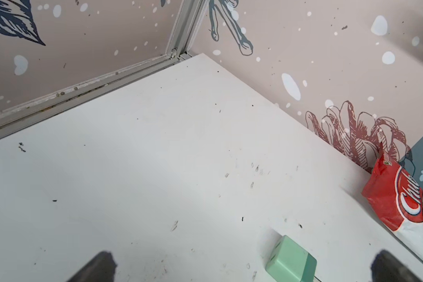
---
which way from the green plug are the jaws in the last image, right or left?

left

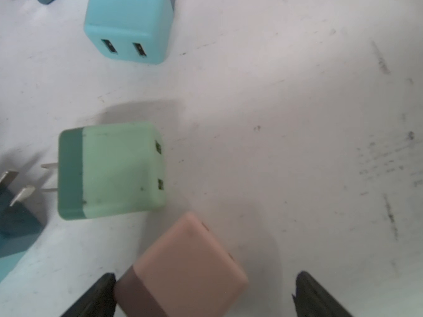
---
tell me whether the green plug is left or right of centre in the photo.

left

